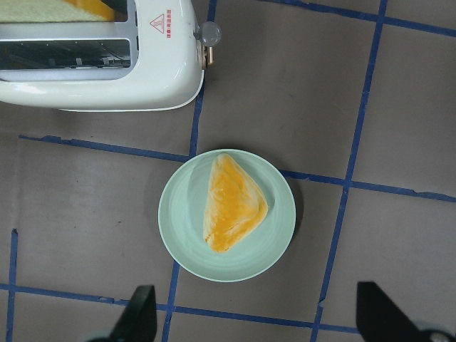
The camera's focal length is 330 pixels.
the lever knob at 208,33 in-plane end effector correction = Left by 0.034 metres / up by 0.180 metres
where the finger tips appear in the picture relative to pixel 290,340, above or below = Above
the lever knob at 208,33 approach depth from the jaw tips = 0.188 metres
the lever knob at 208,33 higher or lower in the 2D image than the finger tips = Higher
